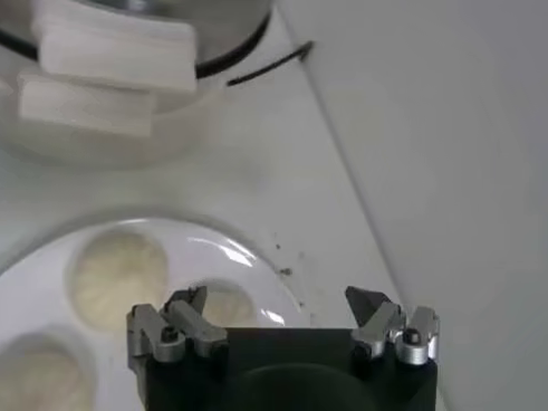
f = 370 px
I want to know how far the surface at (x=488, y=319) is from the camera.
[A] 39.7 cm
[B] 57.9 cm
[A]
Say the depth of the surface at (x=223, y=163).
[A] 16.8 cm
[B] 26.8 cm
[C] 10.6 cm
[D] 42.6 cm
[D]
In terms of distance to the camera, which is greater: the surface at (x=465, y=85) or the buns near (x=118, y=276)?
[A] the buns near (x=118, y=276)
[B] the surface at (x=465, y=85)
[B]
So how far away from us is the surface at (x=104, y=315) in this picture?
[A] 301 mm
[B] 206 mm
[A]
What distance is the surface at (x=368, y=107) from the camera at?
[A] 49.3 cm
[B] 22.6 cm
[A]
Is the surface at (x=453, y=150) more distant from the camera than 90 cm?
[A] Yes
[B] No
[B]
